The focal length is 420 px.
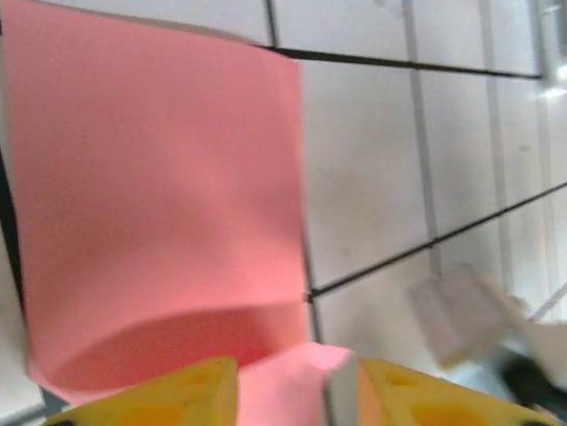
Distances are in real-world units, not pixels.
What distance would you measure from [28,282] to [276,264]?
0.084 metres

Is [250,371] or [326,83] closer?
[250,371]

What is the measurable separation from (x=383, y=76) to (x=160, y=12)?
118mm

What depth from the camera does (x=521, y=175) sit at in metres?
0.330

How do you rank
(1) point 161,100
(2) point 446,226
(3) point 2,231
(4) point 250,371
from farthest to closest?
1. (2) point 446,226
2. (4) point 250,371
3. (1) point 161,100
4. (3) point 2,231

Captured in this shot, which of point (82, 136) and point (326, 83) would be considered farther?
point (326, 83)

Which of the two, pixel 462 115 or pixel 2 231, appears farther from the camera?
pixel 462 115

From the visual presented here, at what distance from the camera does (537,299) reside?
13.79 inches

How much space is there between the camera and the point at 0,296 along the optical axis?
0.105m

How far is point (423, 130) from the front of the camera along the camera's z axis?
0.236m

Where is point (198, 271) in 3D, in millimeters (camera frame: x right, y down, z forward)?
(-29, 20, 141)

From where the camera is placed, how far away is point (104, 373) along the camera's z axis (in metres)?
0.121

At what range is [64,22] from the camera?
0.382 ft

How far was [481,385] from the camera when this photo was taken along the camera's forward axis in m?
0.104

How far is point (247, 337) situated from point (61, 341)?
0.208ft

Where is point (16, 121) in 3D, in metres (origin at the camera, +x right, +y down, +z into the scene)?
(-0.069, -0.024, 0.108)

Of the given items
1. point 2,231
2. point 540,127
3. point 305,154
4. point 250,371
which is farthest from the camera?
point 540,127

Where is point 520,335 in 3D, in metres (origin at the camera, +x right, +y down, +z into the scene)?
(0.061, 0.031, 0.104)

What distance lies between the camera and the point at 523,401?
103 mm

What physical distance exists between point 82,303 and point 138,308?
0.016 metres

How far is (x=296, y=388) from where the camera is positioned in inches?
6.64

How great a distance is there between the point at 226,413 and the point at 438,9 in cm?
25.5

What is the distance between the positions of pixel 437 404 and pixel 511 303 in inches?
2.28
